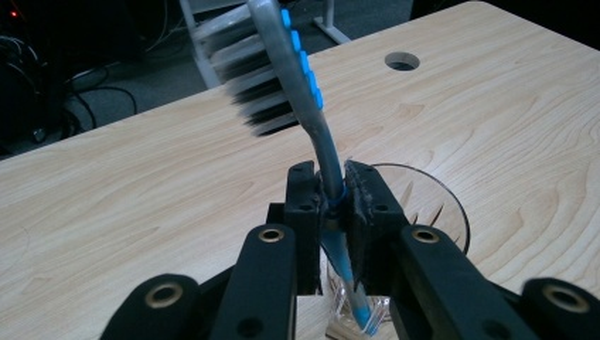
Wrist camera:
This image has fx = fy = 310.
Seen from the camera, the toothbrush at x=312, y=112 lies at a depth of 80 millimetres.
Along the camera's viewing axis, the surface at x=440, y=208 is 190 millimetres out.
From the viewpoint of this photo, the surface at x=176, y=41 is 1791 millimetres away.
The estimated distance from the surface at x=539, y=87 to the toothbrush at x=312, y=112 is 455 millimetres.
